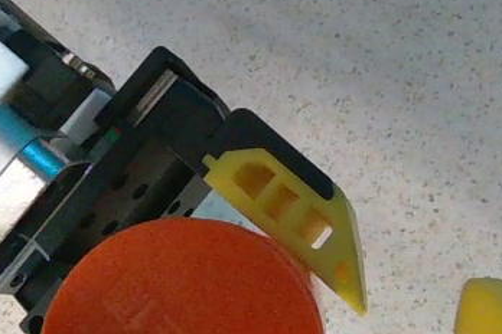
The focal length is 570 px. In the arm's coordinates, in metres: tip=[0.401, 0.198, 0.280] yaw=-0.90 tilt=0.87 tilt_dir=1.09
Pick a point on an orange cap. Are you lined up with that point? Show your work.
Orange cap: at (181, 331)
Where the gripper would land if lowered straight down: (223, 308)
Offset right in the picture ≈ -0.007 m
Offset up in the picture ≈ -0.004 m
Picture right, in the arm's axes = (cos(yaw), sin(yaw)) = (cos(-0.90), sin(-0.90)) = (0.622, -0.783)
Picture up, in the arm's axes = (-sin(yaw), cos(yaw)) = (0.783, 0.622)
Move = offset right · picture right + offset up · picture up = -0.007 · (0.622, -0.783) + (-0.004) · (0.783, 0.622) = (-0.007, 0.003) m
Target = tip + move = (0.401, 0.198) + (-0.007, 0.003) = (0.394, 0.201) m
Distance to move = √((-0.007)² + 0.003²) = 0.008 m
Lined up (within 0.02 m)? 0.008 < 0.02, so yes
